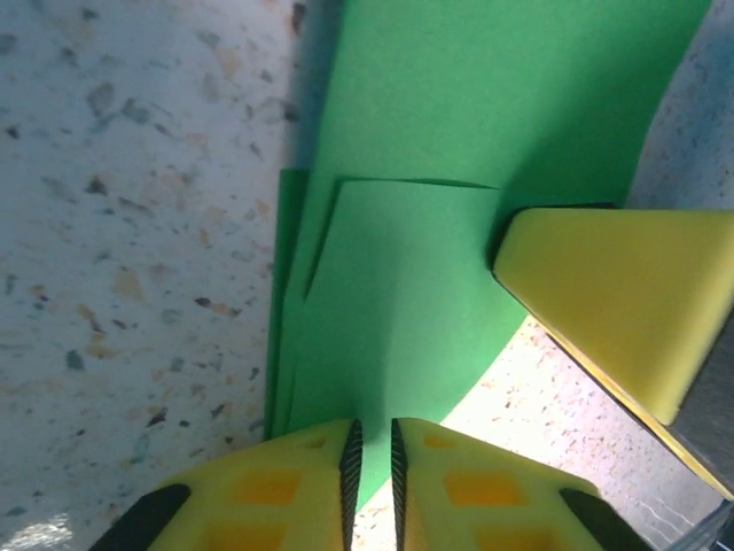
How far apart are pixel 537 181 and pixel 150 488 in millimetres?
93

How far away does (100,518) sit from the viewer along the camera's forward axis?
68 millimetres

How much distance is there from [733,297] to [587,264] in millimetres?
21

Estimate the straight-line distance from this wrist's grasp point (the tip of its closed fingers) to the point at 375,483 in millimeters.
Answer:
17

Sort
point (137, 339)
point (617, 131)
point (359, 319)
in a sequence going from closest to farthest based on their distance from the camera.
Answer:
point (137, 339) < point (359, 319) < point (617, 131)

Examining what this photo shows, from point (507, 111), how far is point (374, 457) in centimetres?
7.7

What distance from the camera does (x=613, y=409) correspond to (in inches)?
6.92

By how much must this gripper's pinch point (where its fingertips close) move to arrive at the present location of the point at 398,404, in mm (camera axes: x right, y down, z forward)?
(6, -6, 3)

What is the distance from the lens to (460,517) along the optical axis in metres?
0.056

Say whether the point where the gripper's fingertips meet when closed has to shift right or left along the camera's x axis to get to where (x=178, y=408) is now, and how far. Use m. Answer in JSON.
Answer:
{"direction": "left", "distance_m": 0.030}

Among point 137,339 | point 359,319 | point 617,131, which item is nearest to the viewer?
point 137,339

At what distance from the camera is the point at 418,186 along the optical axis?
77mm

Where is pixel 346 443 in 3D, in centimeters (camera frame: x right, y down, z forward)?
(-0.3, 2.9, 7.7)

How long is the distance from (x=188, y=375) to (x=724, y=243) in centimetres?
8.2

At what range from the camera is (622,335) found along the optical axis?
0.073 meters

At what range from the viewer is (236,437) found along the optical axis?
0.077m

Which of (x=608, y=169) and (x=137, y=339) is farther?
(x=608, y=169)

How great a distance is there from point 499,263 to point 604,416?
0.122 meters

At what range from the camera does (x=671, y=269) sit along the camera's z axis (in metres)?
0.069

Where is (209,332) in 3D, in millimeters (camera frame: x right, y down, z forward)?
(-24, 9, 67)

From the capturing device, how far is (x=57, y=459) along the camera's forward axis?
61 millimetres

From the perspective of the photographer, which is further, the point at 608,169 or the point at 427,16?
the point at 608,169

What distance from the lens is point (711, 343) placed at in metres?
0.067

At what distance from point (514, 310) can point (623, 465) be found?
0.523 ft

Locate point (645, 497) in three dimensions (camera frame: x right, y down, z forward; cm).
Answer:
(16.4, 13.1, 26.0)

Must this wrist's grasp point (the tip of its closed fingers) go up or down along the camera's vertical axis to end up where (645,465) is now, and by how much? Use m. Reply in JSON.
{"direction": "down", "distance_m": 0.067}
